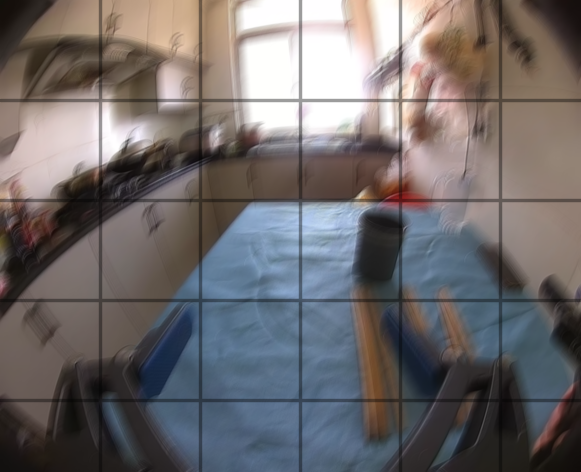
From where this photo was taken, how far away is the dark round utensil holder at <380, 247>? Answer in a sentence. It's about 0.318 m away.
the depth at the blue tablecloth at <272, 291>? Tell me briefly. Approximately 0.355 m.
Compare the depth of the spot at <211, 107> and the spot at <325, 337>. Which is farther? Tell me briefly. The spot at <211, 107>.
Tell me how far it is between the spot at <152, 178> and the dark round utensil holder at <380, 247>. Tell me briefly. About 1.360 m.
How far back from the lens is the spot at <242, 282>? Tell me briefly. Maybe 0.377 m.
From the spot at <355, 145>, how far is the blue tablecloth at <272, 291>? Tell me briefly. Around 1.561 m.
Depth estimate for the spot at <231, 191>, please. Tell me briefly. Roughly 1.686 m from the viewpoint.
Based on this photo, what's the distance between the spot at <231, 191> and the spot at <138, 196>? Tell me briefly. Around 0.866 m.
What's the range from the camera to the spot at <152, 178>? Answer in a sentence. It's 1.165 m away.
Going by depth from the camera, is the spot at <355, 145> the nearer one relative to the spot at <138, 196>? No
